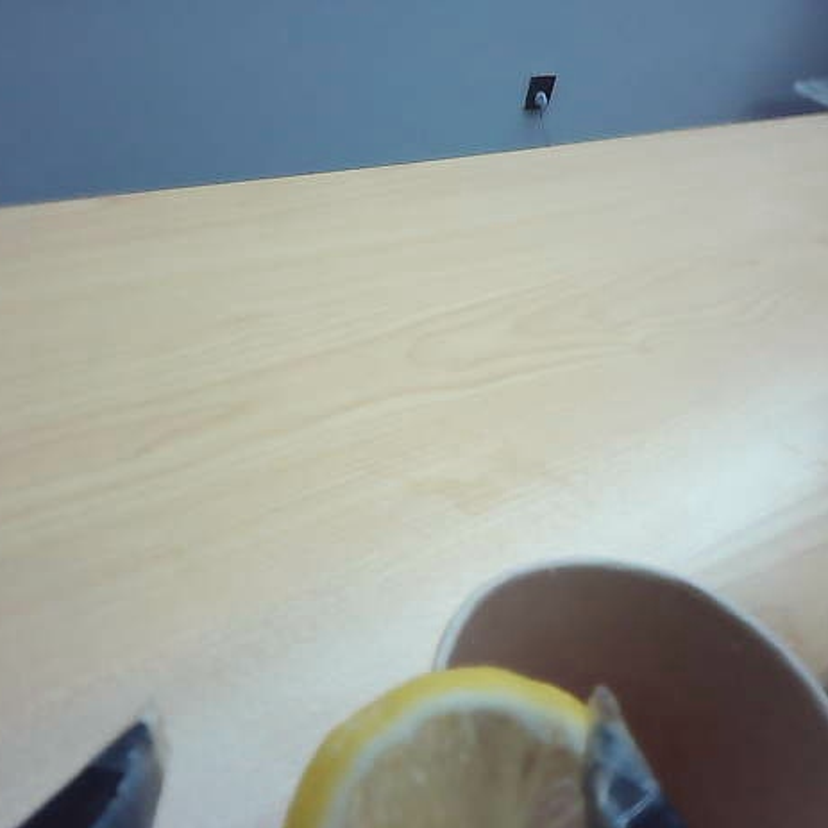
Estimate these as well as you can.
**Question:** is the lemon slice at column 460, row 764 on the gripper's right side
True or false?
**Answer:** True

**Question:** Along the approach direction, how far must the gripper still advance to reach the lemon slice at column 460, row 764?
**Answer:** Roughly 1.0 cm

